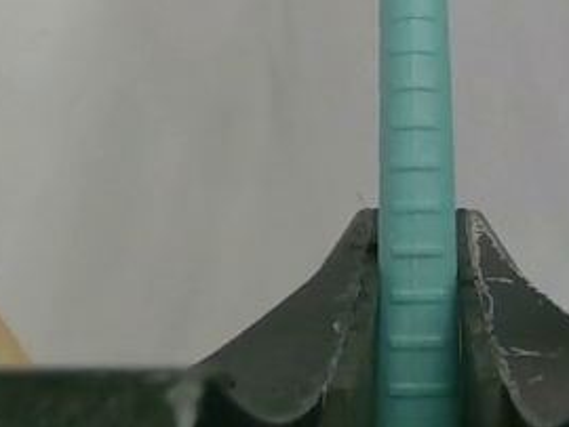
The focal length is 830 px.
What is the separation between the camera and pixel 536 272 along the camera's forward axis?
0.613 metres

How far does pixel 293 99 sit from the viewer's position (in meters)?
0.453

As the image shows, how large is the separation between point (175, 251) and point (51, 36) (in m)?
0.118

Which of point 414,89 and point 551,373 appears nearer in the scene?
point 551,373

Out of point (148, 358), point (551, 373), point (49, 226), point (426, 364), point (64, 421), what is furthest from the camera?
point (148, 358)

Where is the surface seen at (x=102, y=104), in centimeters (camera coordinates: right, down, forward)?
(-8.0, -5.0, 38.7)

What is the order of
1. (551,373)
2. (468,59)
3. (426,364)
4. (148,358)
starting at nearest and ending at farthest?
(551,373)
(426,364)
(148,358)
(468,59)

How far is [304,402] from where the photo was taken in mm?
69

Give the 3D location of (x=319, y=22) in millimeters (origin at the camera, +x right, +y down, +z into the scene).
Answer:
(20, -107, 456)

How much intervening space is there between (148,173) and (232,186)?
0.048 metres

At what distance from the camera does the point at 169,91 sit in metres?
0.406

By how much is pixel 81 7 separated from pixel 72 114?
0.047 m

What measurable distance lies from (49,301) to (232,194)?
0.102 meters

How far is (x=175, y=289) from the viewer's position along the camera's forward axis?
42.4 centimetres

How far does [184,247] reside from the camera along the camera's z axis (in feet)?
1.388

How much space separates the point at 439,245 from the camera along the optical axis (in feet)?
0.374

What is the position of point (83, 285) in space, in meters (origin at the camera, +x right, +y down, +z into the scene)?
(-0.088, 0.031, 0.393)

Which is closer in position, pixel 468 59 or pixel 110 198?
pixel 110 198

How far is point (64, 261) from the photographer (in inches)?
15.24

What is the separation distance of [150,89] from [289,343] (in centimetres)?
32.5

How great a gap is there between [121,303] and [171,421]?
0.377 metres

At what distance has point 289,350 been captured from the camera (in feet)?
0.290
